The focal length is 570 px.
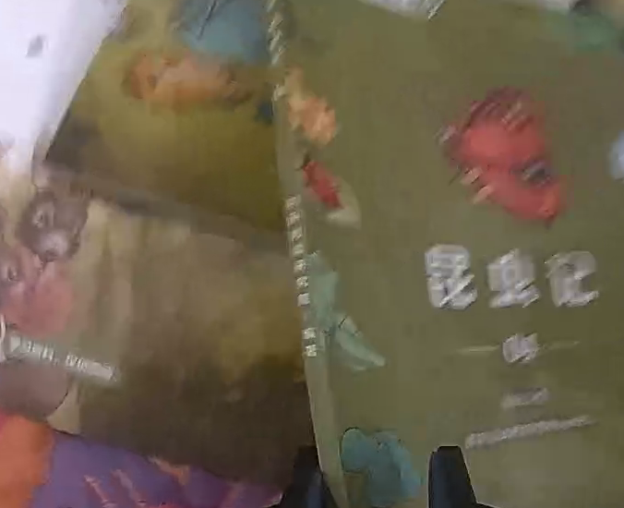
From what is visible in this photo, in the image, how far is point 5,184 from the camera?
15.0cm

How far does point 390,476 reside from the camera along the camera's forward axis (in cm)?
12.7

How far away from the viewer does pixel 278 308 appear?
158 millimetres

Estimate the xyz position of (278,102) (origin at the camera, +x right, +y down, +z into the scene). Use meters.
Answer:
(-0.010, -0.043, 0.156)

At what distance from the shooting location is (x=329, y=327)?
136 millimetres

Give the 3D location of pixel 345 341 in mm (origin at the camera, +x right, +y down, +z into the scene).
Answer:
(8, 22, 140)

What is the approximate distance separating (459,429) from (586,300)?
0.070 metres

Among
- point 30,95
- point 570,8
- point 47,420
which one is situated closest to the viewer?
point 47,420

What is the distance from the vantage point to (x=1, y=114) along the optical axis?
155 mm

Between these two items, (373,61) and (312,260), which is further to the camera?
(373,61)

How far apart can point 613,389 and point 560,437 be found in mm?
29

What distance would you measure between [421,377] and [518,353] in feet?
0.120

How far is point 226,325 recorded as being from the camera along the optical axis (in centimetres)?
15.3

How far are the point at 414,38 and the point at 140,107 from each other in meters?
0.099

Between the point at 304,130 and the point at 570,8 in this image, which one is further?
the point at 570,8

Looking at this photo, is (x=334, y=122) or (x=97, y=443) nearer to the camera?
(x=97, y=443)

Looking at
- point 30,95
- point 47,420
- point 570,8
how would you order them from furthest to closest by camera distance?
point 570,8
point 30,95
point 47,420

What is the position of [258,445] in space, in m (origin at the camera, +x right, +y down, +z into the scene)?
(-0.015, 0.051, 0.147)

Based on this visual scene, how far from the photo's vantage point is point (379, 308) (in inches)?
6.01

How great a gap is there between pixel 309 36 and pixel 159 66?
0.048m

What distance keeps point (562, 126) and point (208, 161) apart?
5.29 inches

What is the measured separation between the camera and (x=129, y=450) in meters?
0.140

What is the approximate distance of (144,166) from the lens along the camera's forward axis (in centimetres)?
15.8
